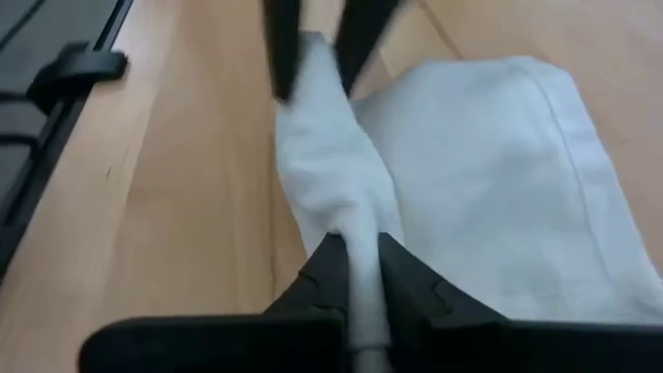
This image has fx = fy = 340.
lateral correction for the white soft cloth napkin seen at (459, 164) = right
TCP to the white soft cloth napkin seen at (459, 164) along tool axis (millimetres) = 36
